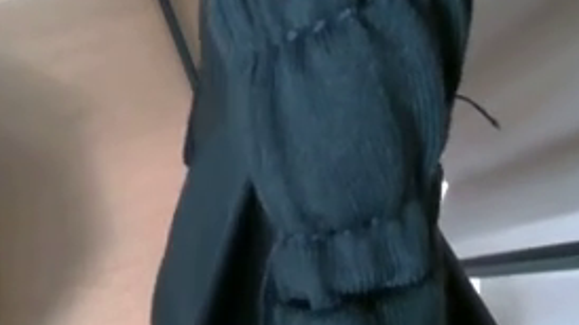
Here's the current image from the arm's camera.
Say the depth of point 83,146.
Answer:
1186 millimeters
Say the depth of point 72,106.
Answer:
1199 millimeters
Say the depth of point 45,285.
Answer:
1109 millimeters
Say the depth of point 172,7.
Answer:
1300 millimeters
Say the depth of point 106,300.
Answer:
1131 millimeters
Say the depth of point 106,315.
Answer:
1125 millimeters
